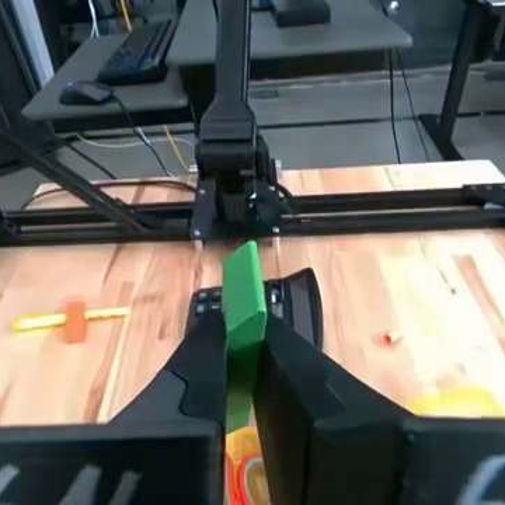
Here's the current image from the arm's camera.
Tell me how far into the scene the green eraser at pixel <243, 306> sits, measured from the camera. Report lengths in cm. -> The z-distance from the camera to the green eraser at pixel <243, 306> is 9 cm.
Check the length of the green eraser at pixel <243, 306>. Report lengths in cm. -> A ruler laid along the green eraser at pixel <243, 306> would read about 4 cm.
